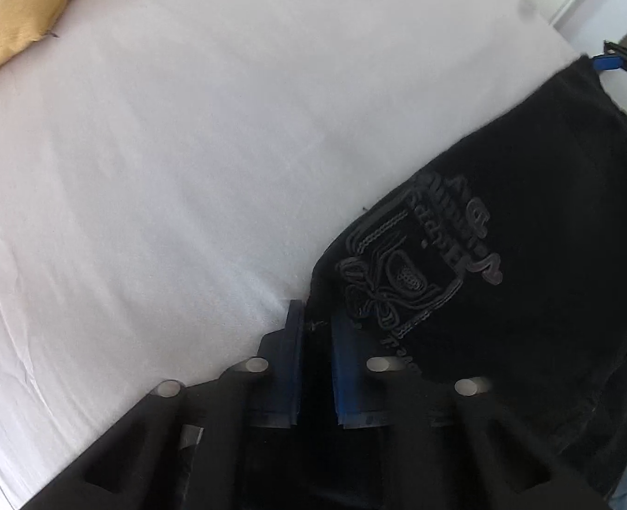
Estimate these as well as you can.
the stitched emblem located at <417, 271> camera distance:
0.139m
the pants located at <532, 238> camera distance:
0.151m
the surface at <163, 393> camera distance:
0.069m
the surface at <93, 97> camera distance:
0.132m
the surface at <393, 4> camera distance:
0.192m
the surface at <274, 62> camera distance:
0.153m
